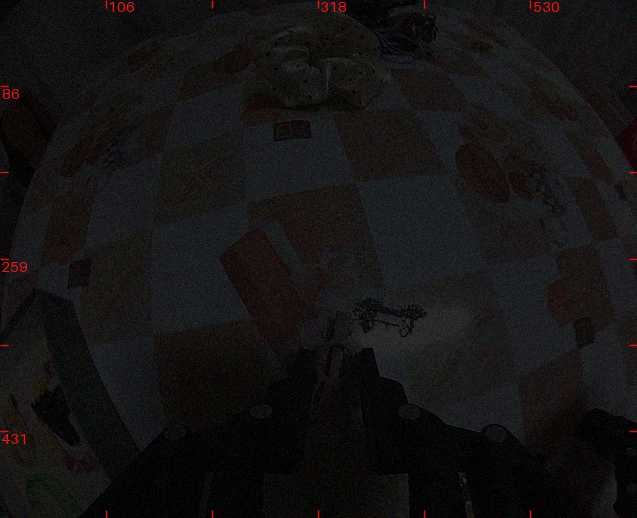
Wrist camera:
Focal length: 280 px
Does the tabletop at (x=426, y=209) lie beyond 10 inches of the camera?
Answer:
no
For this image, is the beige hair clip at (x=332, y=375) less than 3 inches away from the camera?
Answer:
no
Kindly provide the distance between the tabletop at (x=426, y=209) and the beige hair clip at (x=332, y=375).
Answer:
approx 4.2 inches
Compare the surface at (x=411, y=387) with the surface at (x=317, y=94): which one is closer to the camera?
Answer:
The surface at (x=411, y=387) is nearer the lens.
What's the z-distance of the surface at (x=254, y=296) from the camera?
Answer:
Maybe 5.6 inches.
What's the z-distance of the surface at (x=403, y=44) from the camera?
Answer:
The camera is 8.9 inches from the surface at (x=403, y=44).
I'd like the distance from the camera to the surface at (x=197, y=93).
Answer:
Maybe 8.2 inches.
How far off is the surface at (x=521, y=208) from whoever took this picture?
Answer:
The camera is 6.4 inches from the surface at (x=521, y=208).
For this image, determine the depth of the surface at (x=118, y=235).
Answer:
Around 6.2 inches.
